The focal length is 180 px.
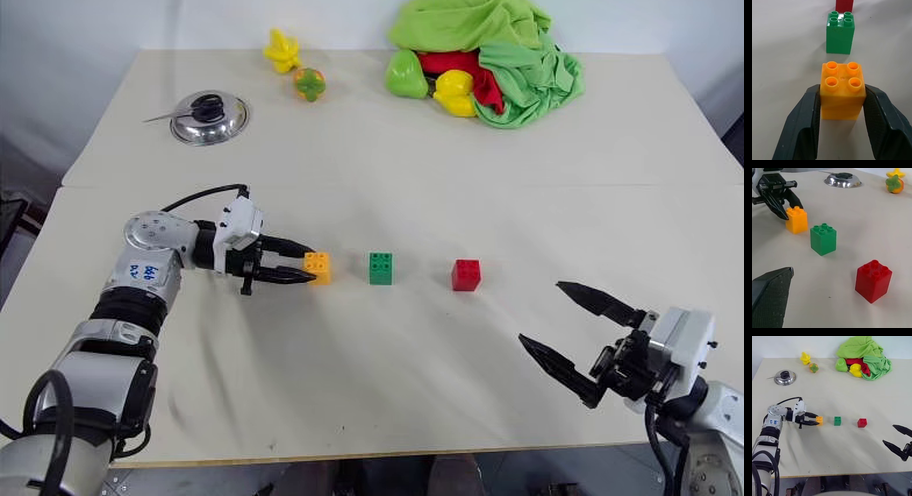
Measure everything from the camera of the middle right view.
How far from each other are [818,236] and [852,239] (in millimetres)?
90

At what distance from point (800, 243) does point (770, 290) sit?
269mm

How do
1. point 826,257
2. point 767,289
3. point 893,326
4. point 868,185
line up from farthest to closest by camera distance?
point 868,185 → point 826,257 → point 893,326 → point 767,289

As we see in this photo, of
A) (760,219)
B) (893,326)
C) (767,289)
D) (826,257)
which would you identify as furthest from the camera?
(760,219)

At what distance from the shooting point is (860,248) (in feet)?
1.096

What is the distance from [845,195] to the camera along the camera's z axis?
595mm

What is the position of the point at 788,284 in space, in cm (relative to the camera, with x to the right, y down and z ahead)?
(-2.3, 1.9, 9.8)

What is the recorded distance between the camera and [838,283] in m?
0.257

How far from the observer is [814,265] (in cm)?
29.0

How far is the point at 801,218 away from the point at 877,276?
20.7 centimetres

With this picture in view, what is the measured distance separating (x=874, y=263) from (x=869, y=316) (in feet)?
0.214

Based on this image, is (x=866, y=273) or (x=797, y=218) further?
(x=797, y=218)

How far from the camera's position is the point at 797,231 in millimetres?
369

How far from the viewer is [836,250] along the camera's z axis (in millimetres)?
325

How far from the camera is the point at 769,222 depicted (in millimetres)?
407

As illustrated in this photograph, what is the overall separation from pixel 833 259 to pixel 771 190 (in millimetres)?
192

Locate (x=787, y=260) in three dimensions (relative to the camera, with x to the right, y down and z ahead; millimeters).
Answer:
(-70, 21, 299)

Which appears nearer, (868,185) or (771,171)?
(771,171)

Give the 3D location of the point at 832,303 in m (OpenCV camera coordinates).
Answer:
(0.000, 0.070, 0.227)

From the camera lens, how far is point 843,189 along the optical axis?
639 mm

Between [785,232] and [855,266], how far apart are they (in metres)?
0.165

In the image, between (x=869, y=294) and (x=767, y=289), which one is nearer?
(x=767, y=289)

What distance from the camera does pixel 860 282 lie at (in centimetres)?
23.0
